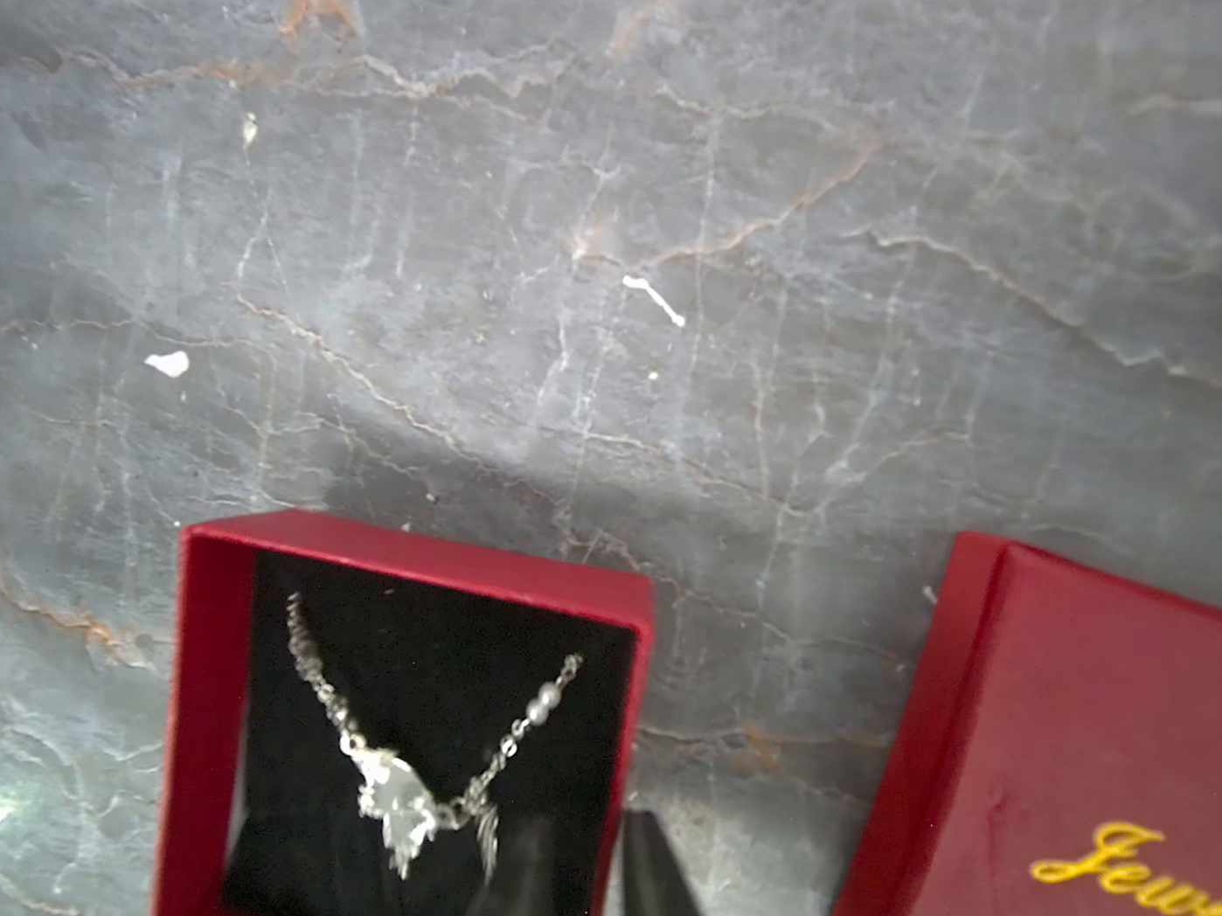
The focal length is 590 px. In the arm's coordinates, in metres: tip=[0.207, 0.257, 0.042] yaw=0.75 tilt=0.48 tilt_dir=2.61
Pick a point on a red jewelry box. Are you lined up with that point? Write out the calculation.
Red jewelry box: pixel (1152, 846)
Going straight down, the gripper lands at: (603, 785)
Error right in the picture ~ 0.090 m
Error up in the picture ~ 0.001 m
Picture right, in the arm's axes = (cos(yaw), sin(yaw)) = (cos(0.75), sin(0.75)) = (0.732, 0.682)
Picture up, in the arm's axes = (-sin(yaw), cos(yaw)) = (-0.682, 0.732)
Move = error right * picture right + error up * picture up = 0.090 * (0.732, 0.682) + 0.001 * (-0.682, 0.732) = (0.065, 0.062) m
New position = tip + move = (0.207, 0.257) + (0.065, 0.062) = (0.272, 0.319) m
Length of the move = sqrt(0.065**2 + 0.062**2) = 0.090 m
Lined up (within 0.02 m)? 0.090 >= 0.02, so no
